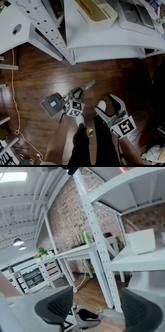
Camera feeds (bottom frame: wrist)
**Estimate how far from the lens point (87, 301) is. Roughly is fine. Spell it out.**
Eighty-six centimetres

**Depth ordering question: point (129, 253) in front of point (140, 219) relative to the camera?**
Yes

**Depth ordering question: point (61, 283) in front of point (103, 242) relative to the camera?**
No

**Estimate the real-world distance between point (103, 242) and point (140, 219). Roughly is fine. Spell it out.**
Sixty-seven centimetres

**Not the pixel distance, the real one: how far is point (62, 255) from point (129, 253)? Roughly is fine. Spell it out.**
Eighty centimetres

